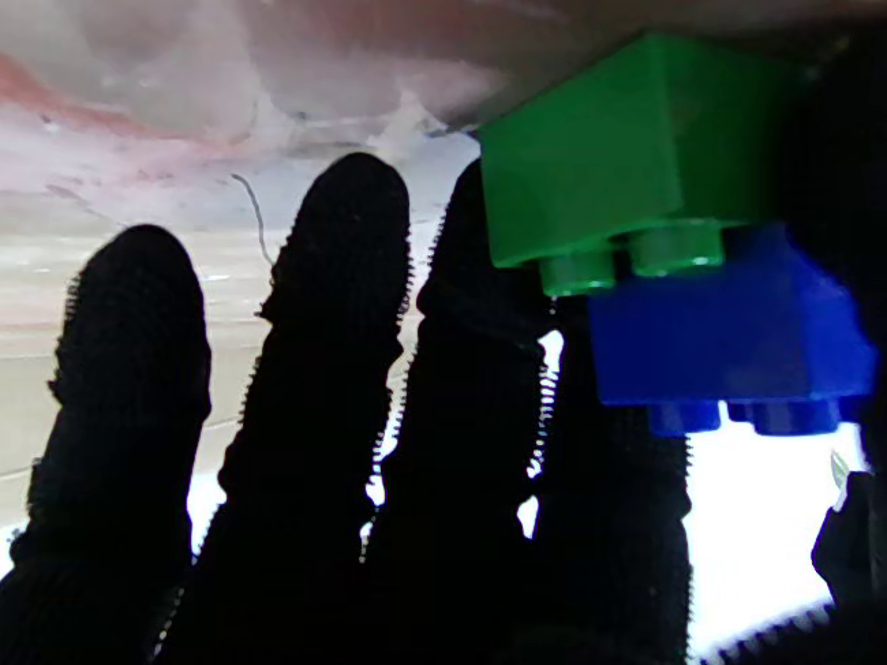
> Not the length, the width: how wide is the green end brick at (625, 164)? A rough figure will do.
Approximately 3 centimeters.
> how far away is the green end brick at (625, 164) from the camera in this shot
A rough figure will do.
Roughly 8 centimeters.
